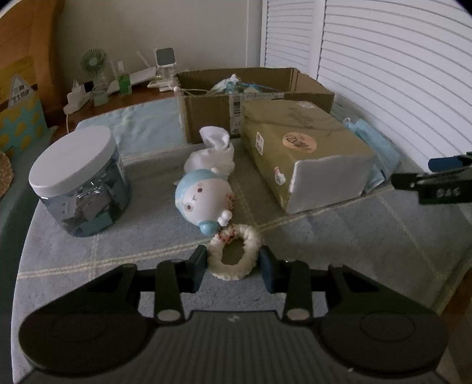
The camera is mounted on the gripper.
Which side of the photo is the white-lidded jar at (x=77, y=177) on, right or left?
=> left
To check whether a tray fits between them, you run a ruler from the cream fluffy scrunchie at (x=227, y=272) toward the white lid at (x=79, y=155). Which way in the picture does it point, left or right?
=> left
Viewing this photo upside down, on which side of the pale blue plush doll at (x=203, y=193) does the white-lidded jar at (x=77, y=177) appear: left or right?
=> right
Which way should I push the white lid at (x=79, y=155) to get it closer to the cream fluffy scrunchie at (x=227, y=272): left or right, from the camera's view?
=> right
